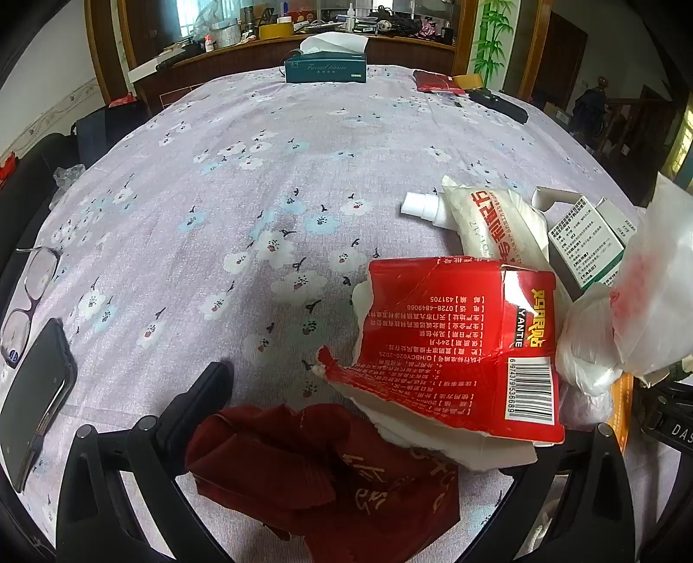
Depth reading at the point at 338,109, in m? Number only.
0.283
How far is the point at 343,274 from where the picture was taken, in m? Number only.
0.144
Of the point at 428,156 and the point at 445,311, which lies nearer to the camera?
point at 445,311
Compare the point at 480,82 with the point at 482,115: which one is closer to the camera?
point at 482,115
Let me know the depth of the point at 338,401. Answer in m. Number only.
0.107
